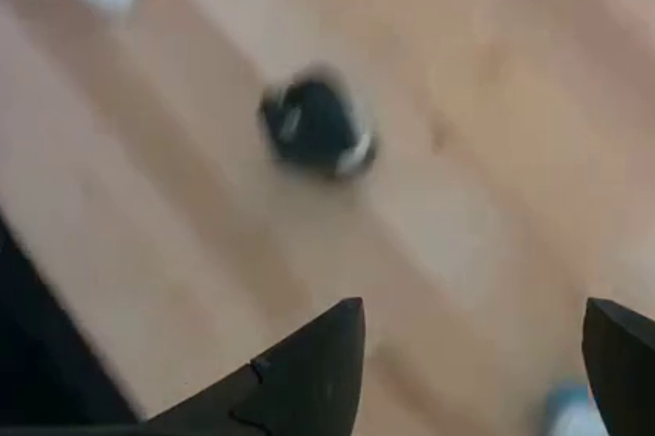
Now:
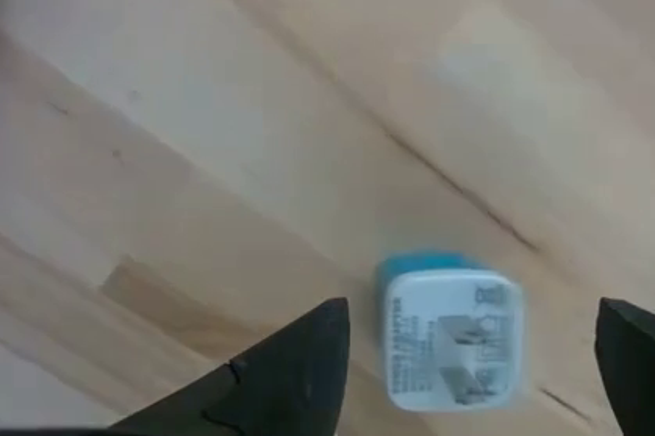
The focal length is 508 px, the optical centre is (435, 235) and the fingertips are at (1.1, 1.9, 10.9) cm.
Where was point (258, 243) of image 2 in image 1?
[469, 348]
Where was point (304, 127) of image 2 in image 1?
[520, 277]
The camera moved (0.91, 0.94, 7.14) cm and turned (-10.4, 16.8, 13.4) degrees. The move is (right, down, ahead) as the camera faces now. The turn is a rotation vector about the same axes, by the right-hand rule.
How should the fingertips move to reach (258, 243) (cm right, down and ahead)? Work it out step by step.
Same point in image 1: (469, 348)
Lens distortion: small
Corrected for the turn = (469, 348) rotated by (10.4, -16.8, -13.4) degrees = (335, 262)
Parallax in x = 335 − 258 = 77 px
Pixels from centre = 335 − 435 = -100 px
Depth = (focal length × move right − pixels from centre × move ahead) ÷ parallax = (508 × 0.91 − (-100) × 7.14) ÷ 77 = (462.28 − (-714)) ÷ 77 = 1176.28 ÷ 77 = 15.3 cm
Right of the camera = (x − centre x) × depth ÷ focal length = (258 − 435) × 15.3 ÷ 508 = -5.3 cm
Down from the camera = (y − centre y) × depth ÷ focal length = (243 − 235) × 15.3 ÷ 508 = 0.2 cm
Offset = (right, down, depth) − fingertips = (-5.3, 0.2, 15.3) − (1.1, 1.9, 10.9) = (-6.4, -1.7, 4.4) cm
Is that point where the fingertips would close? no
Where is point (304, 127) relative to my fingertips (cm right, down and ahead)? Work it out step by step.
Same point in image 1: (520, 277)
Lens distortion: small
Corrected for the turn = (520, 277) rotated by (10.4, -16.8, -13.4) degrees = (367, 181)
Parallax in x = 367 − 304 = 63 px
Pixels from centre = 367 − 435 = -68 px
Depth = (focal length × move right − pixels from centre × move ahead) ÷ parallax = (508 × 0.91 − (-68) × 7.14) ÷ 63 = (462.28 − (-485.52)) ÷ 63 = 947.8 ÷ 63 = 15.0 cm
Right of the camera = (x − centre x) × depth ÷ focal length = (304 − 435) × 15.0 ÷ 508 = -3.9 cm
Down from the camera = (y − centre y) × depth ÷ focal length = (127 − 235) × 15.0 ÷ 508 = -3.2 cm
Offset = (right, down, depth) − fingertips = (-3.9, -3.2, 15.0) − (1.1, 1.9, 10.9) = (-5.0, -5.1, 4.1) cm
Is that point where the fingertips would close? no
